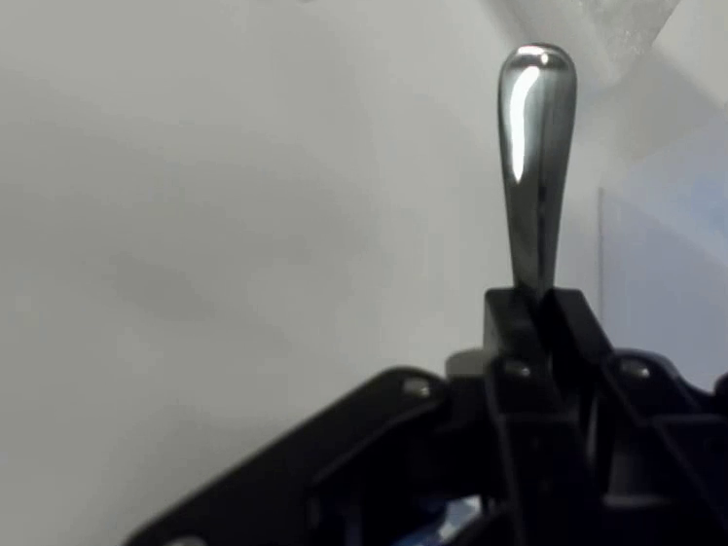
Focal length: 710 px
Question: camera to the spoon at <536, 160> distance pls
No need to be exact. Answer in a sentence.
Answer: Looking through the camera, the spoon at <536, 160> is about 171 mm away.

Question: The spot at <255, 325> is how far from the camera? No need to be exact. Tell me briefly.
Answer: The spot at <255, 325> is at a depth of 200 mm.

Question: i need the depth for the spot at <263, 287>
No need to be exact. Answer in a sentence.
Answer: Relative to the camera, the spot at <263, 287> sits at a depth of 204 mm.

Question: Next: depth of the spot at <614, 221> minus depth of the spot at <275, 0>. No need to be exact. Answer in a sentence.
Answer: Relative to the camera, the spot at <614, 221> is deeper than the spot at <275, 0> by 100 mm.

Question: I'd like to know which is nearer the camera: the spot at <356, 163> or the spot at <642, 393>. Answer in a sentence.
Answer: Of the spot at <356, 163> and the spot at <642, 393>, nearest the camera position is the spot at <642, 393>.

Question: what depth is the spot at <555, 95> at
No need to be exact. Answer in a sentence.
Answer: Relative to the camera, the spot at <555, 95> sits at a depth of 169 mm.

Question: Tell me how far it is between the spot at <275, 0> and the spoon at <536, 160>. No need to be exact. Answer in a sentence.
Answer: The straight-line distance between the spot at <275, 0> and the spoon at <536, 160> is 112 mm.

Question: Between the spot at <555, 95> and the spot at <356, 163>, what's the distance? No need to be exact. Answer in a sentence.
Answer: The spot at <356, 163> lies at a distance from the spot at <555, 95> of about 85 mm.

